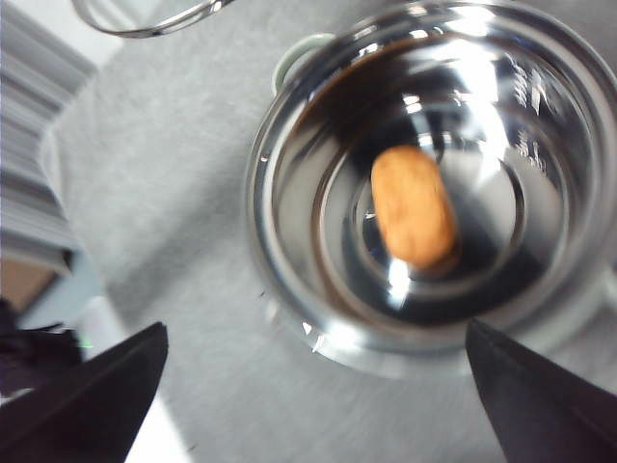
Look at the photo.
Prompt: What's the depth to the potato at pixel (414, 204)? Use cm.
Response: 29.6

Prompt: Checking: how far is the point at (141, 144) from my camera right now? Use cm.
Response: 58.4

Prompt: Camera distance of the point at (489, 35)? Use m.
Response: 0.278

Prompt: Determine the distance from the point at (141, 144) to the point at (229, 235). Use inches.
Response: 8.3

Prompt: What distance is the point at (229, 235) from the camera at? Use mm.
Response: 479

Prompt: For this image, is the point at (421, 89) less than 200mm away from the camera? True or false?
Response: False.

